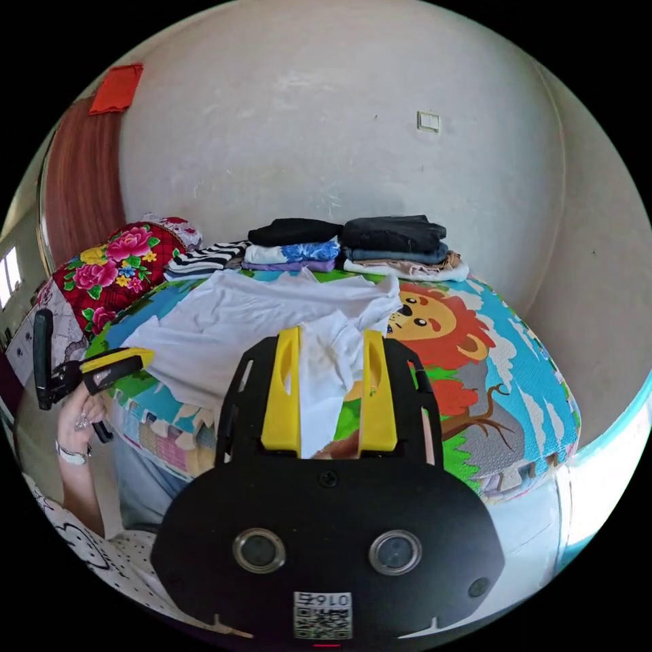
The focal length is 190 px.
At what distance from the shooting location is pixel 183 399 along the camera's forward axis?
0.282m

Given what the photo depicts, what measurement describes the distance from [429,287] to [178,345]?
0.798 m

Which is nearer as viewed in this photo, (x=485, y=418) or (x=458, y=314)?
(x=485, y=418)

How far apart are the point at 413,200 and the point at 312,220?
1.844 ft

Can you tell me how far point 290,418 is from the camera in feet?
0.219

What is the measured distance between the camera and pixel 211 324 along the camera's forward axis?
1.495 feet

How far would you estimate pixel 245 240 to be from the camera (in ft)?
3.435

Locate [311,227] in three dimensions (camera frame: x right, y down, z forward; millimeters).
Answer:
(-72, -437, 731)

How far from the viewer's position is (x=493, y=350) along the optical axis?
35.8cm

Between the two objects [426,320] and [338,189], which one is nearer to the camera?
[426,320]

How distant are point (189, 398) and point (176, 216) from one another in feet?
4.426

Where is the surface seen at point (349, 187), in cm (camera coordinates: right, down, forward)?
(10.8, -74.6, 82.9)

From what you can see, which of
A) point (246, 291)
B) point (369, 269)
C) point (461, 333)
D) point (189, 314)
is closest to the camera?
point (461, 333)

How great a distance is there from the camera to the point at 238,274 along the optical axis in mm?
685

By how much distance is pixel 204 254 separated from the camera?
82.8 cm

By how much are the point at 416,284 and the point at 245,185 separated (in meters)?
1.044

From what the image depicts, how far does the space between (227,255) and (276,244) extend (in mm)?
233

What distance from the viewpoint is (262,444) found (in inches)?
2.35

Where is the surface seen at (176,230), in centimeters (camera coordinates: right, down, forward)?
(-89.7, -59.6, 82.4)

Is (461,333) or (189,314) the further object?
(189,314)

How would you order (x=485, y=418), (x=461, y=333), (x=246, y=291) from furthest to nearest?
(x=246, y=291) > (x=461, y=333) > (x=485, y=418)

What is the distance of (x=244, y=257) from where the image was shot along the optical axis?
0.799 meters

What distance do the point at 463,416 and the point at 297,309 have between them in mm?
445
